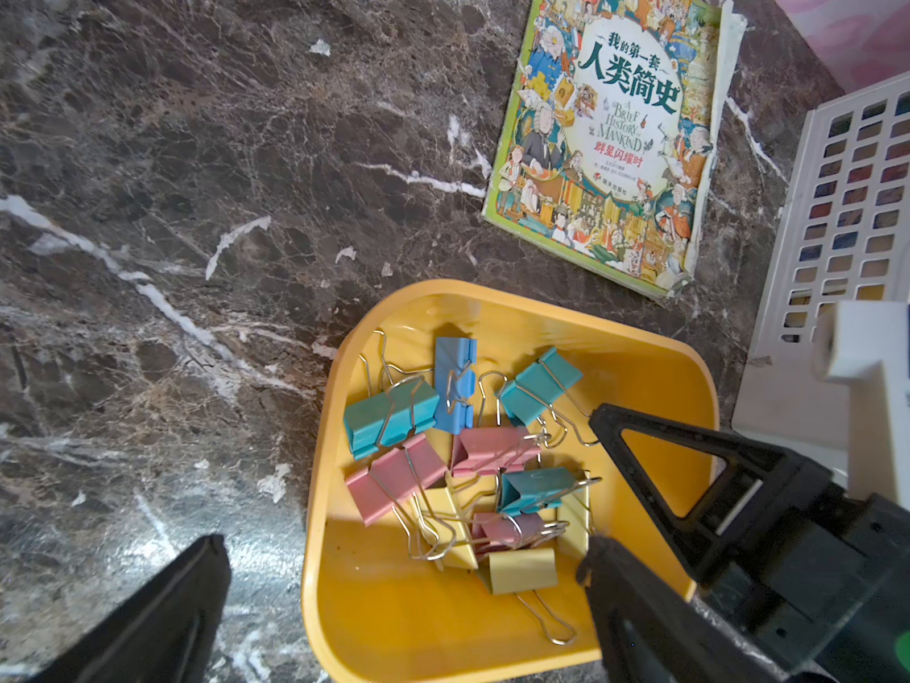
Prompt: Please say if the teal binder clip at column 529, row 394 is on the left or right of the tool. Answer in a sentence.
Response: I'd say right.

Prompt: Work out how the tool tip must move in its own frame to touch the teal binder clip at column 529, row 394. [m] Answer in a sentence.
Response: The TCP reaches the teal binder clip at column 529, row 394 after a tool-frame translation of 0.077 m to the right, 0.046 m down and 0.134 m forward.

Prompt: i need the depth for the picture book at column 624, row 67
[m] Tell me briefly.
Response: Depth: 0.280 m.

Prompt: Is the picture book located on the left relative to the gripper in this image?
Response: no

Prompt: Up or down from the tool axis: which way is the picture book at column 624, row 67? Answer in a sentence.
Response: For pointing at the picture book at column 624, row 67, the required vertical shift in the end effector's frame is up.

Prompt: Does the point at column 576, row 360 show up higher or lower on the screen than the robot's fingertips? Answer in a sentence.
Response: The point at column 576, row 360 is higher in the photo.

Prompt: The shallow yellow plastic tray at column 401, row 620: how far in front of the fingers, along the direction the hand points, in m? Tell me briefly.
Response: About 0.046 m along the axis.

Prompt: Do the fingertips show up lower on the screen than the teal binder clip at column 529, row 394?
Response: Yes.

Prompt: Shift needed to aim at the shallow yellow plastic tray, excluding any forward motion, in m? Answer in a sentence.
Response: The offset is 0.002 m to the left and 0.110 m down.

